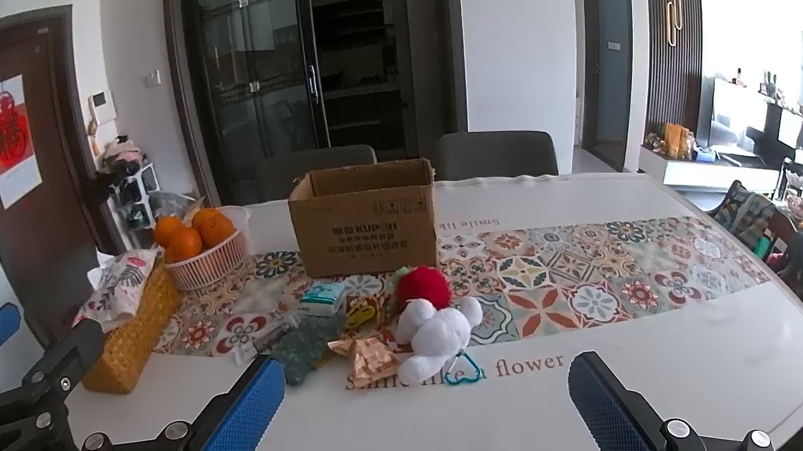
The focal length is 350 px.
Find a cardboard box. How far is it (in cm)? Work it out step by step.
Position in the image: (365, 218)
Edges: (293, 227), (433, 211)
Apparent span = √((433 − 293)² + (227 − 211)²) = 141 px
Physical span ≈ 22.9 cm
Distance from the camera = focal length × physical span ÷ apparent span = 350 × 22.9 ÷ 141 = 56.8 cm
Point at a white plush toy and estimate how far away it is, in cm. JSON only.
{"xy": [437, 336], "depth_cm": 40.0}
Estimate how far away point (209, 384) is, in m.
0.398
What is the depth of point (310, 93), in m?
1.588
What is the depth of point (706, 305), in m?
0.441
